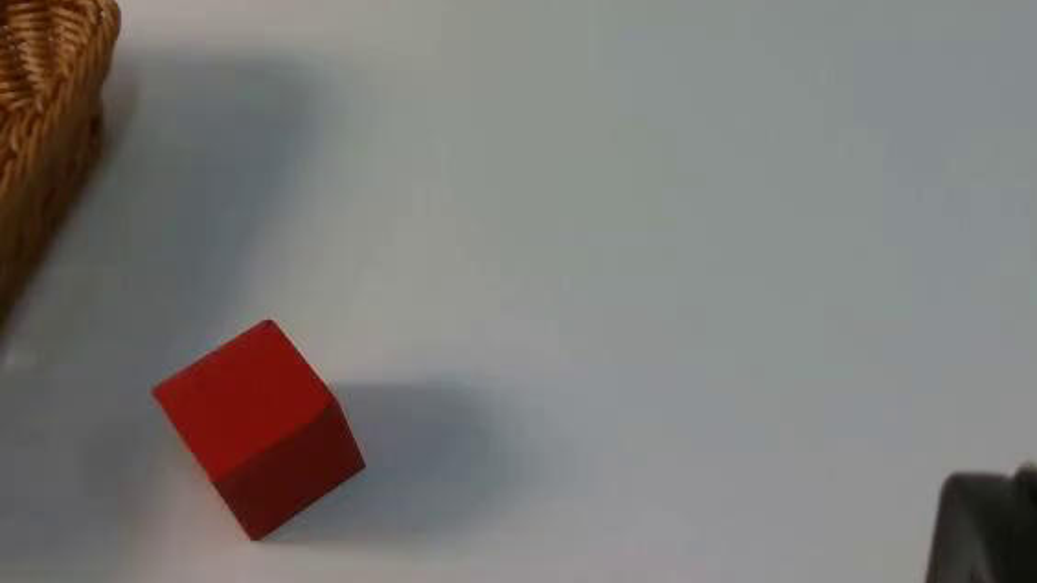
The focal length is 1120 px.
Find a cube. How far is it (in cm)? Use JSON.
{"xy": [260, 423], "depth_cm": 39.5}
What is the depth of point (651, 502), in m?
0.424
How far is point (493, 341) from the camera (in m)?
0.475
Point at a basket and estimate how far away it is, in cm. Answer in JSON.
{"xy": [46, 89], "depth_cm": 54.0}
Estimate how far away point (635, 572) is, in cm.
40.8
